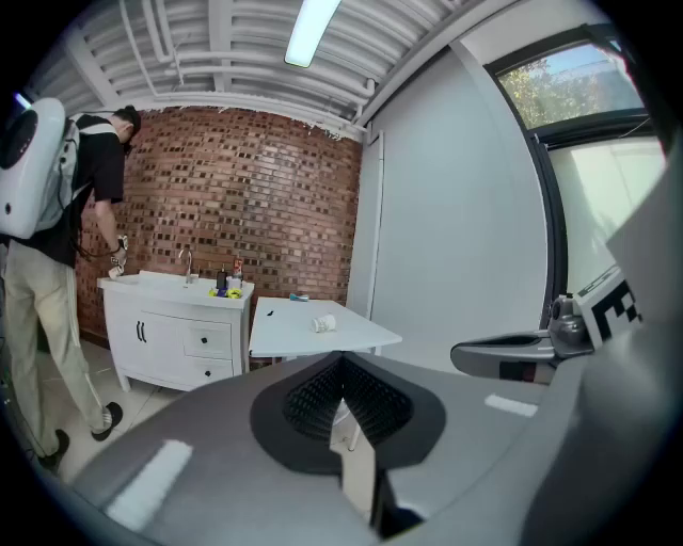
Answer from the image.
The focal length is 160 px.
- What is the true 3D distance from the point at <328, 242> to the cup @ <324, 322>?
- Just about 94.2 centimetres.
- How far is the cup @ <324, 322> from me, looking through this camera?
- The depth is 62.3 centimetres.
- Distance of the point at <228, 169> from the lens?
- Close to 104.6 centimetres.
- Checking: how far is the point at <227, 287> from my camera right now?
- Maybe 103.2 centimetres.
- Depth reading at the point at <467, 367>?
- I'd estimate 12.4 centimetres.
